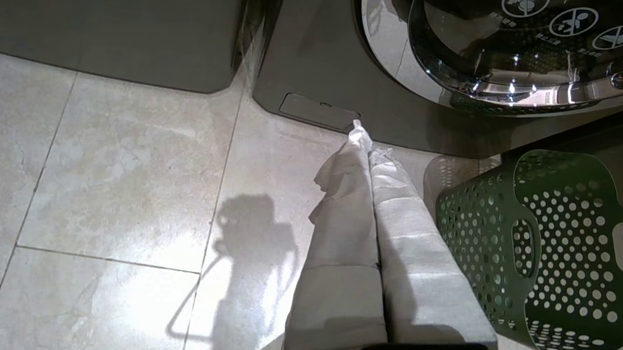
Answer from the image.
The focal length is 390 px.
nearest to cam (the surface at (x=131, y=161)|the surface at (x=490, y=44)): The surface at (x=490, y=44)
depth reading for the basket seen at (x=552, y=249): 90.4 centimeters
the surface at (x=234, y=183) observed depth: 88.9 centimeters
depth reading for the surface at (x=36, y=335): 73.8 centimeters
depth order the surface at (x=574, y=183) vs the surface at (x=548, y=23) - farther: The surface at (x=574, y=183)
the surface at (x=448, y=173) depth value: 105.0 centimeters
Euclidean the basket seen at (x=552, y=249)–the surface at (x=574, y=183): 16.8 centimeters
